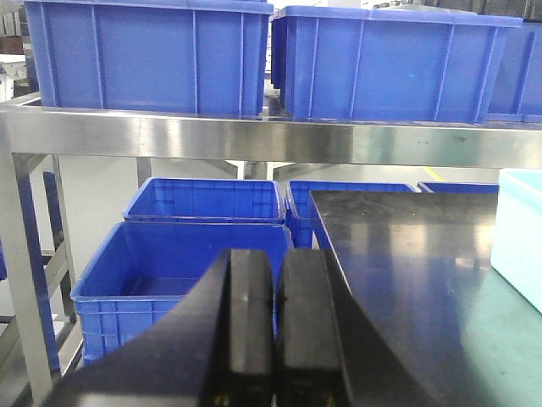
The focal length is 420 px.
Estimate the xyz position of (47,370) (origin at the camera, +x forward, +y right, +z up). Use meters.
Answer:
(0.667, -0.338, -0.294)

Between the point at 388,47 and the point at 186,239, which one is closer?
the point at 388,47

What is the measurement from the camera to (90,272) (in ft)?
2.615

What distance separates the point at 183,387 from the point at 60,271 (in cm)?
132.8

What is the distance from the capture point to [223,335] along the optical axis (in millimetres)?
84

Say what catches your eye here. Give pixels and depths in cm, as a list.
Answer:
- tub [521, 228]: 37.2 cm

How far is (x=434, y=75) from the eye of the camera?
2.096ft

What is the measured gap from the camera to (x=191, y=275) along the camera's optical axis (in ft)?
3.446

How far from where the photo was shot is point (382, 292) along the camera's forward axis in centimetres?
37.8

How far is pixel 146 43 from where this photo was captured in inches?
22.44

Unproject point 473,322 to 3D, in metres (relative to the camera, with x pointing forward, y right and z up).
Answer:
(0.344, 0.173, -0.112)

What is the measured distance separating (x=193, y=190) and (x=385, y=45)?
817 mm

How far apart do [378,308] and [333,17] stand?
1.355ft

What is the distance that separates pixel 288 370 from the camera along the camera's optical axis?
0.076 meters

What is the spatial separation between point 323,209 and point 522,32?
0.482 metres

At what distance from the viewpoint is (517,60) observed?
72.7 cm

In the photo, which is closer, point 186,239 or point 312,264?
point 312,264

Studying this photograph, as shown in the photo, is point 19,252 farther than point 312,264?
Yes
